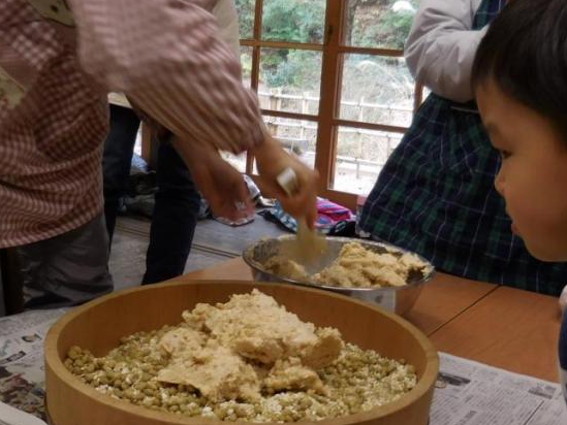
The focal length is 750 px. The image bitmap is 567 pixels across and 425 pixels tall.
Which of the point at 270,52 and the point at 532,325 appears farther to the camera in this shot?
the point at 270,52

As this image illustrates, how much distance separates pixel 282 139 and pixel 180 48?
3.63 meters

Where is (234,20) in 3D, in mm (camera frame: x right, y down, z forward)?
(-137, -543, 2086)

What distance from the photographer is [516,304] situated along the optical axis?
1279mm

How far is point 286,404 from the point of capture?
763 millimetres

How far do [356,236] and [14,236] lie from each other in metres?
0.77

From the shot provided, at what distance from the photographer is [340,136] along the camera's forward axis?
412 centimetres

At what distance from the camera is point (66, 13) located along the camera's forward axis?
3.19 feet

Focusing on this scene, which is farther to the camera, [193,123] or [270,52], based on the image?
[270,52]

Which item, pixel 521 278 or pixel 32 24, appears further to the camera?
pixel 521 278

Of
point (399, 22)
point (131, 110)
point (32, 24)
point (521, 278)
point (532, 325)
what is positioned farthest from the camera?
point (399, 22)

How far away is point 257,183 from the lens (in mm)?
1013

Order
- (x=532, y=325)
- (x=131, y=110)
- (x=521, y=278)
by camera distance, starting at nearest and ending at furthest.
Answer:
(x=532, y=325)
(x=521, y=278)
(x=131, y=110)

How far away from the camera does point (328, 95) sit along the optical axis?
4070 mm

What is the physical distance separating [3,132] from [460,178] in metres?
0.83

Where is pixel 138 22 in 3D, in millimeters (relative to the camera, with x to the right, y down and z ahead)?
(-139, -183, 709)

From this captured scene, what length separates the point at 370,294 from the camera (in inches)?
41.3

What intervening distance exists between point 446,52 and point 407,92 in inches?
100

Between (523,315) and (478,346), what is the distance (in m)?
0.17

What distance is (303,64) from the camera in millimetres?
4177

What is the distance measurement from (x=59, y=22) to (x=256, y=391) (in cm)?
56

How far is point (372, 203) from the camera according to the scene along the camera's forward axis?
5.05 ft

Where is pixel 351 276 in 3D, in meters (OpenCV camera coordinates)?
(0.10, 0.10, 1.13)
